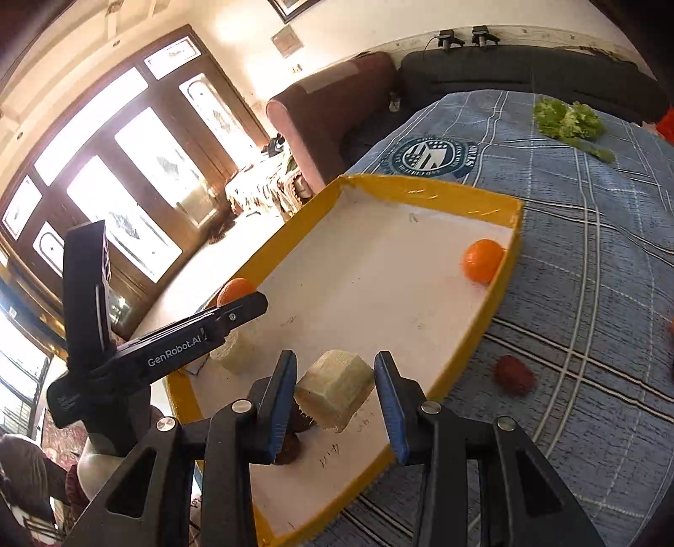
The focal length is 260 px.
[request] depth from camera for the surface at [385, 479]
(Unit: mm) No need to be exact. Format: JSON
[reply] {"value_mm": 131}
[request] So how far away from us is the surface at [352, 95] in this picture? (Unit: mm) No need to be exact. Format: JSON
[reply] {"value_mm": 1163}
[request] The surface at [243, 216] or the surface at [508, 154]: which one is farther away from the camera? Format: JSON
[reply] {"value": "surface at [243, 216]"}
